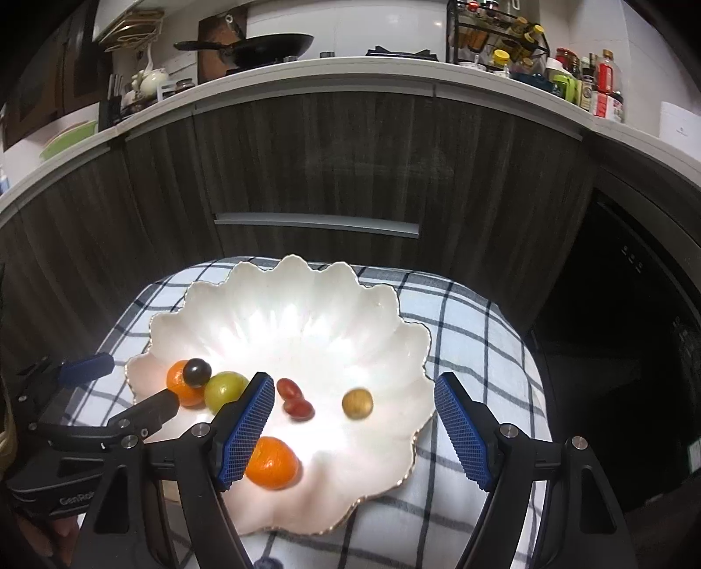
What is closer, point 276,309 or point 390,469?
point 390,469

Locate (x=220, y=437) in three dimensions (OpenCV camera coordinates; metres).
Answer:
(-0.042, 0.043, 0.069)

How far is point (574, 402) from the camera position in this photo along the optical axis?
437 mm

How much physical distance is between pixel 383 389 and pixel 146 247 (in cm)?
104.6

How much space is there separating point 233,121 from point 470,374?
70.3 centimetres

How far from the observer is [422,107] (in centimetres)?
42.9

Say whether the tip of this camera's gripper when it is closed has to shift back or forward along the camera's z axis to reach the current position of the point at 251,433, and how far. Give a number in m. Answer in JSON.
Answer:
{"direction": "back", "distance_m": 0.044}

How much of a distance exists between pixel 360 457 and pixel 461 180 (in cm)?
56.1

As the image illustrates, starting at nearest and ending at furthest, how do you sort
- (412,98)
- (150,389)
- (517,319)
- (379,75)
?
(150,389)
(379,75)
(412,98)
(517,319)

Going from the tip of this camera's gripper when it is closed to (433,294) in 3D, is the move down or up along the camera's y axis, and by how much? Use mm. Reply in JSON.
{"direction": "up", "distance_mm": 47}

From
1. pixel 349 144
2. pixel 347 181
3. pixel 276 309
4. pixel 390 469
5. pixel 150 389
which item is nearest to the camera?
pixel 390 469

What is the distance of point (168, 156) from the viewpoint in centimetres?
56.7

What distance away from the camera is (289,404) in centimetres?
22.8

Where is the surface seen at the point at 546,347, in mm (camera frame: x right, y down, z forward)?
(531, 127, 609)

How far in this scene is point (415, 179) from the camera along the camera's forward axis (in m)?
0.54

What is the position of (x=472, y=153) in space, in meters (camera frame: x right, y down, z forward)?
(0.248, -0.314, 0.472)

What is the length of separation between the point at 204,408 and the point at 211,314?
0.11 m

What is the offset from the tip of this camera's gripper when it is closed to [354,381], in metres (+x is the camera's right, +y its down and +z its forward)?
(-0.002, 0.043, 0.130)

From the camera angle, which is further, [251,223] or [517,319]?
[517,319]

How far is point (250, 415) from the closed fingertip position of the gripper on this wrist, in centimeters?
5.8

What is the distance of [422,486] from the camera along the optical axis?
183 millimetres

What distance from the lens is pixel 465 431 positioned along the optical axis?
0.08 m

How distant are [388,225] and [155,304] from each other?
1.733 feet

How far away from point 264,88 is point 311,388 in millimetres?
610

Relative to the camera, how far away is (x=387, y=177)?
55.4cm

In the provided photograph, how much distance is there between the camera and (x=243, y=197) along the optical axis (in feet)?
2.12

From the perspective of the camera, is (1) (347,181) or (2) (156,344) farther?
(1) (347,181)
